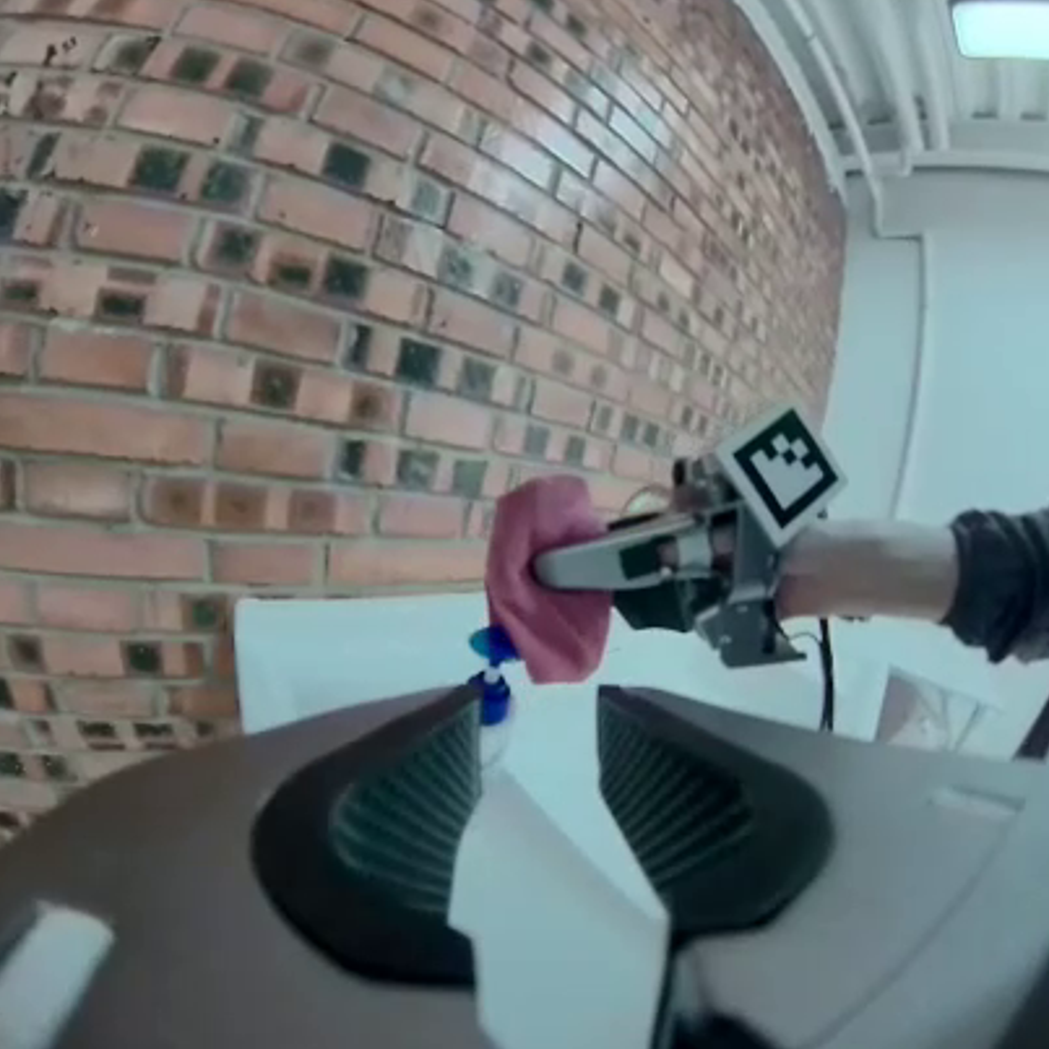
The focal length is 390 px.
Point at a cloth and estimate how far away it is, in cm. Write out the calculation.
Position in the image: (540, 589)
Endpoints: (534, 480), (560, 682)
Apparent size = √((560 − 534)² + (682 − 480)²) = 204 px
True size ≈ 13.3 cm
Distance = focal length × true size ÷ apparent size = 390 × 13.3 ÷ 204 = 25.4 cm
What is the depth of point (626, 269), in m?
0.575
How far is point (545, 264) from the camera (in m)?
0.483
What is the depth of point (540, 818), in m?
0.286
